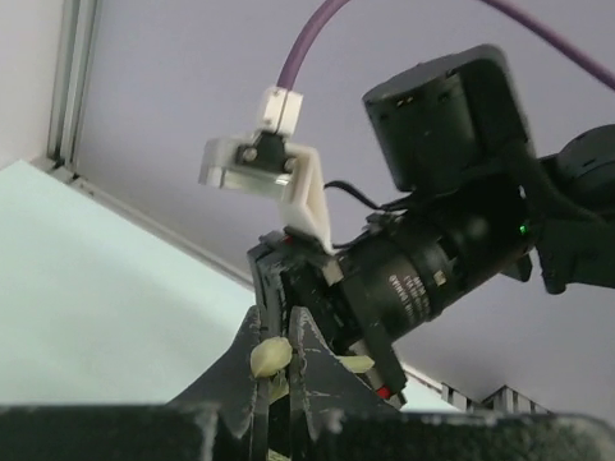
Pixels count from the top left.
Q: What's the camera's distance to pixel (111,229)?
A. 62.3cm
B. 297.0cm
C. 136.0cm
A: A. 62.3cm
Q: What's the camera's distance to pixel (178,69)?
A. 30.6cm
B. 60.7cm
C. 15.4cm
A: B. 60.7cm
Q: What's the camera's distance to pixel (421,69)?
A. 25.3cm
B. 119.7cm
C. 11.6cm
D. 55.0cm
A: A. 25.3cm
Q: What's the camera's distance to pixel (186,347)?
A. 17.2cm
B. 30.5cm
C. 9.7cm
D. 54.0cm
A: D. 54.0cm
Q: What's the camera's distance to pixel (252,0)?
A. 81.3cm
B. 54.8cm
A: B. 54.8cm
Q: What's the camera's distance to pixel (83,263)?
A. 56.2cm
B. 31.5cm
A: A. 56.2cm
Q: Distance of pixel (246,248) from the lens?
A. 130.3cm
B. 39.7cm
C. 71.9cm
A: C. 71.9cm
